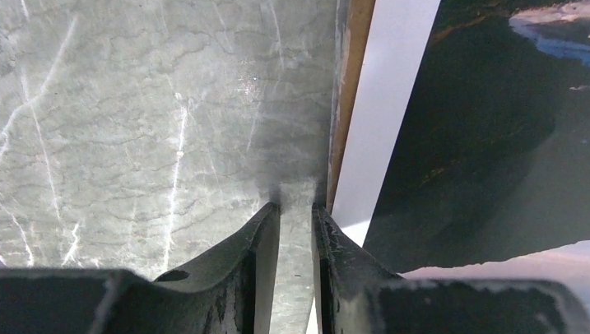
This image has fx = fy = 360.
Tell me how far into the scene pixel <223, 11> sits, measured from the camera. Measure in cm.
10.2 centimeters

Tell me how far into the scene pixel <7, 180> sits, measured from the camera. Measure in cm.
15.5 centimeters

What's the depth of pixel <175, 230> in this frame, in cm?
16.7 centimeters

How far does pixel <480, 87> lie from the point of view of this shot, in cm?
10.8 centimeters

